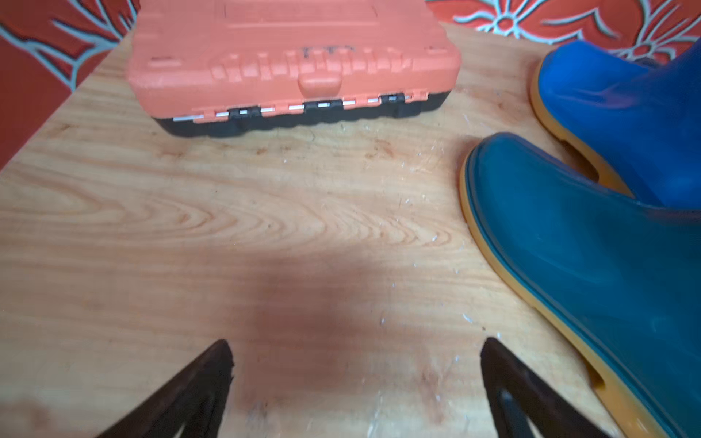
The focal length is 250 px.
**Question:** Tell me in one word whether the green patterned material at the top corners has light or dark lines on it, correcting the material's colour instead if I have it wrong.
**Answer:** Red

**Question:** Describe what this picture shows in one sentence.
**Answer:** Two dark gripper fingers reach over a wood-grain surface that holds a closed orange-red case and a pair of blue boots with tan soles, with a red patterned material around the edges.

**Question:** Need to know the nearer one: the flat orange tool case at 292,57 or the spot at pixel 79,395. Tell me briefly.
**Answer:** Closer: the spot at pixel 79,395

**Question:** At what distance from the camera does the spot at pixel 147,34 appear? Answer in a sentence.
**Answer:** The spot at pixel 147,34 sits about 0.185 metres away.

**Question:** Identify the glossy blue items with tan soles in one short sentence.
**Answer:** They look like a pair of rubber boots.

